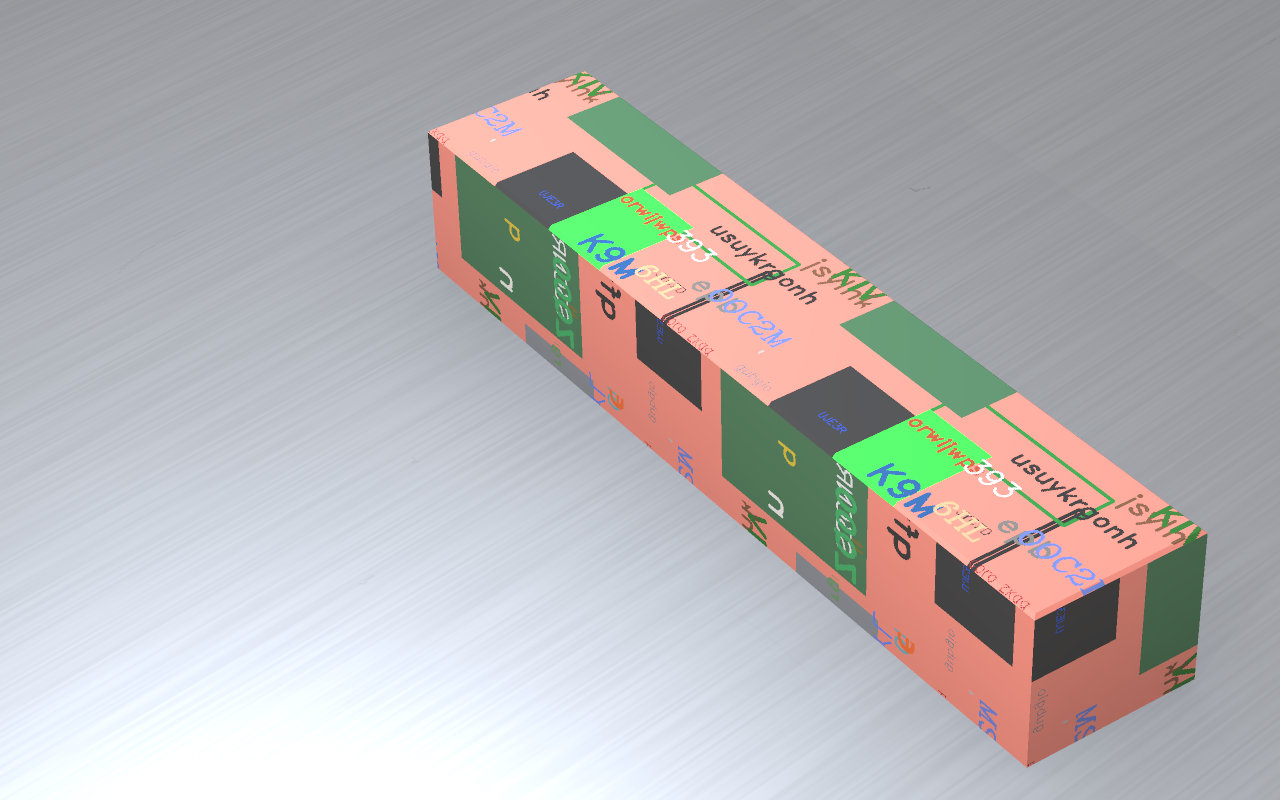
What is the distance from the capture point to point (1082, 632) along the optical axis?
0.665 metres

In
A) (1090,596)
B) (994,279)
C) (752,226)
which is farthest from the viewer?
(994,279)

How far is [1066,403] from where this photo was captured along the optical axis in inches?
30.24

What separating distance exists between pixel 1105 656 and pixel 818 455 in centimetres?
7.0

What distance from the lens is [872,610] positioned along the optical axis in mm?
703

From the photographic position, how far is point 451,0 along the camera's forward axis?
0.911 m

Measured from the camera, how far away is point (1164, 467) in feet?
2.459

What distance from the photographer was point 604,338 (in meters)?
0.757

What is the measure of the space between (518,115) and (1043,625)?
0.659 ft

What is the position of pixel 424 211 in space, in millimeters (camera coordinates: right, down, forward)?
(-50, -44, 834)

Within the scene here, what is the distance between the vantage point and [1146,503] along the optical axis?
0.679 meters

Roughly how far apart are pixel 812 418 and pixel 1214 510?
9.3cm

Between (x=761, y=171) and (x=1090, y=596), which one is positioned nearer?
(x=1090, y=596)

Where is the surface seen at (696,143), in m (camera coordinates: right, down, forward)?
(0.014, -0.061, 0.854)

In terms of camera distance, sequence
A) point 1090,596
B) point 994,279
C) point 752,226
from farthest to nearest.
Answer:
point 994,279
point 752,226
point 1090,596

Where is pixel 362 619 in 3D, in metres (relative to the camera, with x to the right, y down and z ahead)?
(-0.056, 0.044, 0.717)

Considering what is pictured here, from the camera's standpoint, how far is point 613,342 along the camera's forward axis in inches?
29.69

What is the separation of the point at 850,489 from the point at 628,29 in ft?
0.775

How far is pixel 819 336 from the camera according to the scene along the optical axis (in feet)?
2.379

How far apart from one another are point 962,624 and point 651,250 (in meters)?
0.121

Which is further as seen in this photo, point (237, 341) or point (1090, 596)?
point (237, 341)

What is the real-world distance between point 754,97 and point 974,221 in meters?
0.074
